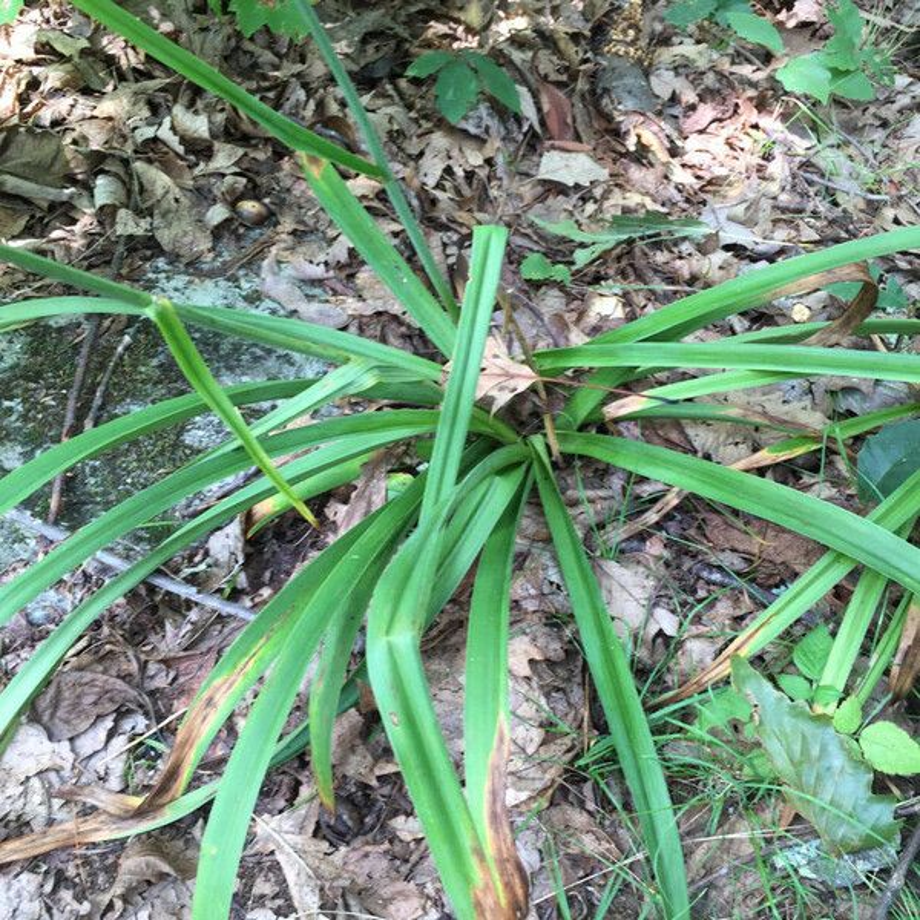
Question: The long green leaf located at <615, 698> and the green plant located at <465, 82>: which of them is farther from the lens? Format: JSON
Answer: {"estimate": "green plant"}

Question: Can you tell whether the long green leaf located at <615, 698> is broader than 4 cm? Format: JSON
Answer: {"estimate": false}

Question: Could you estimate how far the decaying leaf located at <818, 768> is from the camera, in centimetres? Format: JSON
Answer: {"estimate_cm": 68.2}

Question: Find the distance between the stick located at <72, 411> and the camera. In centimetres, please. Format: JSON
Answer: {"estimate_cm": 89.4}

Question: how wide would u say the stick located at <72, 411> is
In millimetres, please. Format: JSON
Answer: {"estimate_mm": 7}

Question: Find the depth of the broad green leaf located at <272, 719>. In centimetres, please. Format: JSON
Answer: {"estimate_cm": 64.9}

